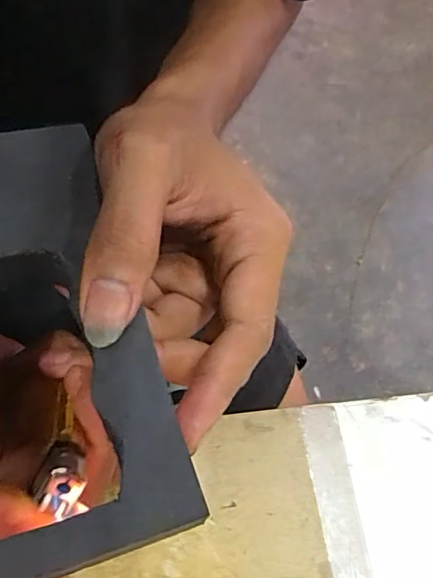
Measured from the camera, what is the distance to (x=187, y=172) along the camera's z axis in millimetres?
190

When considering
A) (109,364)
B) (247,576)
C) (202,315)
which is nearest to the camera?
(109,364)

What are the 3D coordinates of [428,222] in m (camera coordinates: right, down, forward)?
(0.462, -0.144, 1.196)

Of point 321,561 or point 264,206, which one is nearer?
point 264,206

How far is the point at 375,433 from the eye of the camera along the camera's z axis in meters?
0.28

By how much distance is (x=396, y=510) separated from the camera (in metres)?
0.26

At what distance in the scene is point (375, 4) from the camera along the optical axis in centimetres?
157.3

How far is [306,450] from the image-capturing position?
10.60 inches

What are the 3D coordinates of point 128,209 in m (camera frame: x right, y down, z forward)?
(-0.027, -0.024, 0.166)

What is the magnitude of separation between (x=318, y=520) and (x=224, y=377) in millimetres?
131

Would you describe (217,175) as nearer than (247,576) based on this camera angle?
Yes

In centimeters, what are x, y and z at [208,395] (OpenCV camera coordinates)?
(-0.3, 3.3, 16.5)

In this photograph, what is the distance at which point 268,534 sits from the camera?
25.2 centimetres

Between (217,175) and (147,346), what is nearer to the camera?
(147,346)

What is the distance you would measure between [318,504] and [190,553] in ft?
0.22

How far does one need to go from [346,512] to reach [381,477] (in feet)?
0.09

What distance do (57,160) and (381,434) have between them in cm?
20.7

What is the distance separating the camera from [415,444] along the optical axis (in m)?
0.28

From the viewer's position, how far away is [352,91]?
1373 mm

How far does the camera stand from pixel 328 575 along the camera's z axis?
247 mm

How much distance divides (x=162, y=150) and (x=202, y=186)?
0.79 inches

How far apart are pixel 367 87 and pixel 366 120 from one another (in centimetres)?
10.4

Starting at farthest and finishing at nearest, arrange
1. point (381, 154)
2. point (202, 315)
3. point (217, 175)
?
point (381, 154) > point (202, 315) > point (217, 175)
